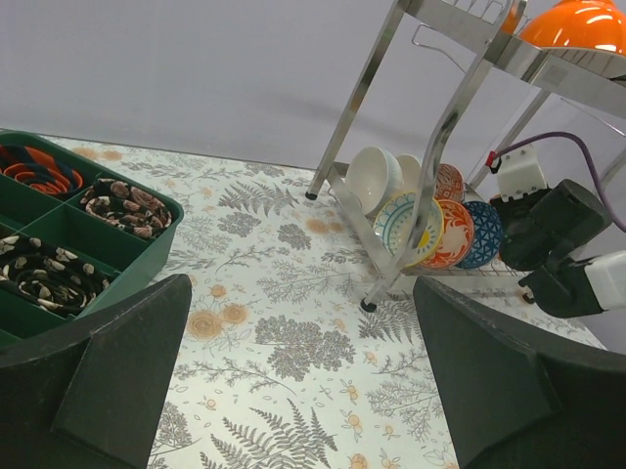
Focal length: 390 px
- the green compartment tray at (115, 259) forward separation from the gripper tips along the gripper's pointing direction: 0.18 meters
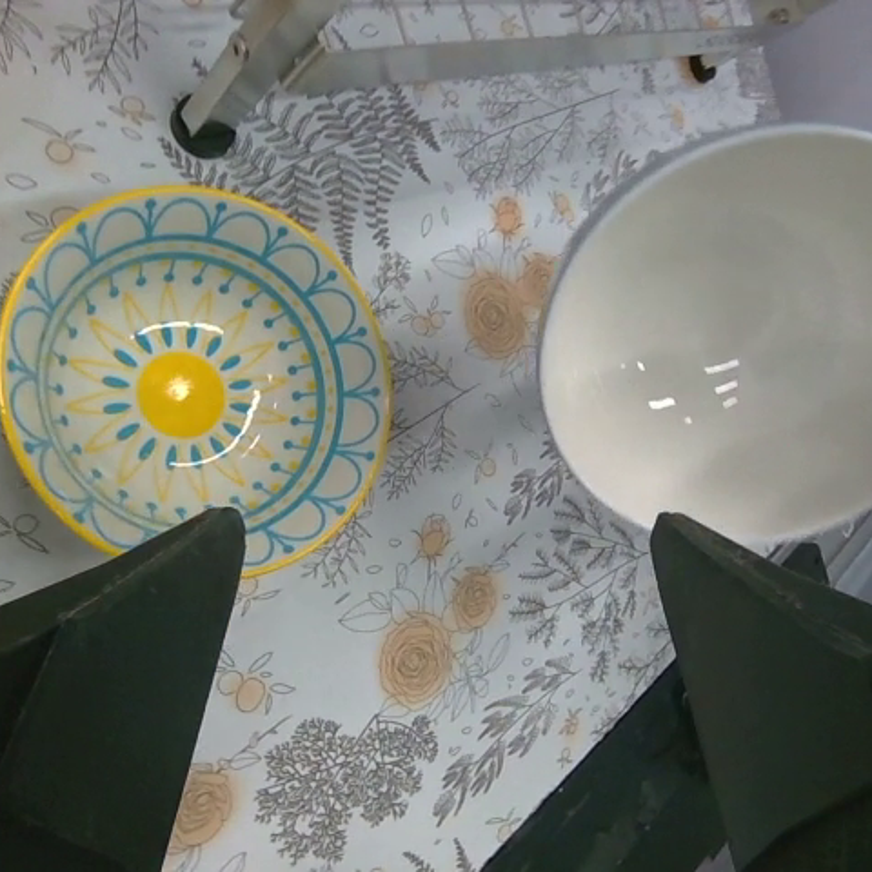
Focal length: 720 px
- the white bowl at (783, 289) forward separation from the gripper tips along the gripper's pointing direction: 0.08 meters
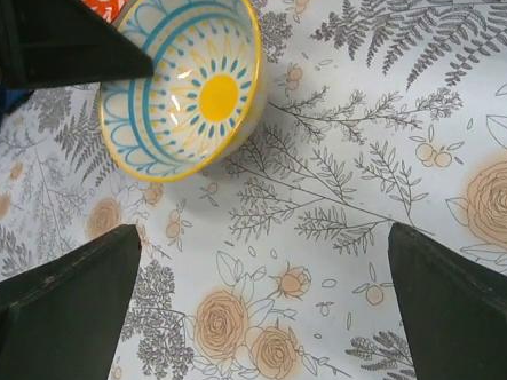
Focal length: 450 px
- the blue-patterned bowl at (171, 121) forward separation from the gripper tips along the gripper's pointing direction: 0.14 meters
